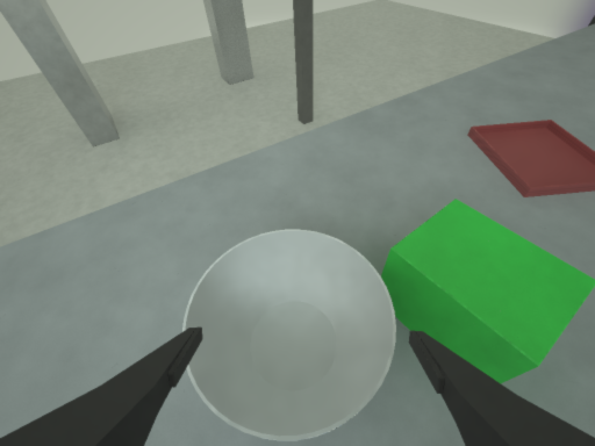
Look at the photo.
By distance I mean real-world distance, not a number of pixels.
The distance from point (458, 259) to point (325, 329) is 108 mm.
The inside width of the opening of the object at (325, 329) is 123 mm.
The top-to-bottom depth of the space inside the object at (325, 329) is 58 mm.
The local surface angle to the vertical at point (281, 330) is 90 deg.
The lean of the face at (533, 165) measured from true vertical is 90 deg.
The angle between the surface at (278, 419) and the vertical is 33 deg.
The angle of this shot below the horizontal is 49 deg.
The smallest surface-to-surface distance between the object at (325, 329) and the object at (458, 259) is 16 mm.
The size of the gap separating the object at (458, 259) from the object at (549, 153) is 143 mm.
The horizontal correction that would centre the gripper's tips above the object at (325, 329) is 27 mm.
